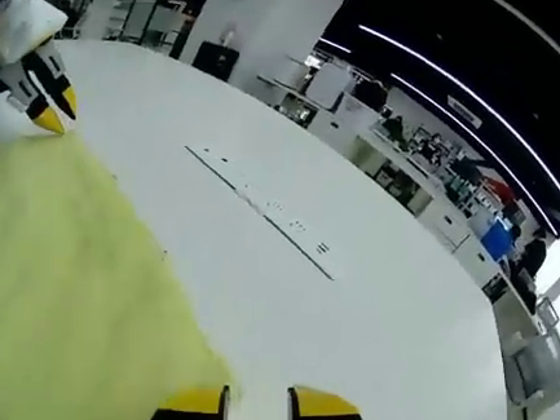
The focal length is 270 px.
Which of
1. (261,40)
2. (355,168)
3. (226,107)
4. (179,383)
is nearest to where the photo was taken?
(179,383)

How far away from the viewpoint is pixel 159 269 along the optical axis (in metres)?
0.188

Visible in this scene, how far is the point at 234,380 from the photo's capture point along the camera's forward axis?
150 mm

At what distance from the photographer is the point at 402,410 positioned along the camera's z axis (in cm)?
19.2

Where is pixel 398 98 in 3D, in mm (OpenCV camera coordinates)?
(2761, -2675, 5572)

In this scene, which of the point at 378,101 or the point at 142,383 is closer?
the point at 142,383

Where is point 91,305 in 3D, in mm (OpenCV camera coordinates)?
(-120, 56, 135)

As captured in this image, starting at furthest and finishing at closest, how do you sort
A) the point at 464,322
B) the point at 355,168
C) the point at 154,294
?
the point at 355,168 > the point at 464,322 > the point at 154,294

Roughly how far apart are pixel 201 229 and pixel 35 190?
175 mm

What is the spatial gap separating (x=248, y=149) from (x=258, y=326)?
1.222ft

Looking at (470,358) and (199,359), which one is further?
(470,358)

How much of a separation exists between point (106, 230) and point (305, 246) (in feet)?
0.733

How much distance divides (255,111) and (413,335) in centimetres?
74.2

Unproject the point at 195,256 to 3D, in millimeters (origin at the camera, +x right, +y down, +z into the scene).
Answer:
(-73, 40, 228)

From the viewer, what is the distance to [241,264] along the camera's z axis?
0.816 ft

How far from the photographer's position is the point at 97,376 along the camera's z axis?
4.01 inches

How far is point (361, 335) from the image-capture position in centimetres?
25.0

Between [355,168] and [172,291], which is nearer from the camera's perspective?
[172,291]

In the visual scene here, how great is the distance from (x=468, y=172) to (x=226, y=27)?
508.6 centimetres

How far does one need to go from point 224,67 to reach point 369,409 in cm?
274.2

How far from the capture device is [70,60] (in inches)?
23.94

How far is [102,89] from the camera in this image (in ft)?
1.523

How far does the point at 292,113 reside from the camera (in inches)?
122.61
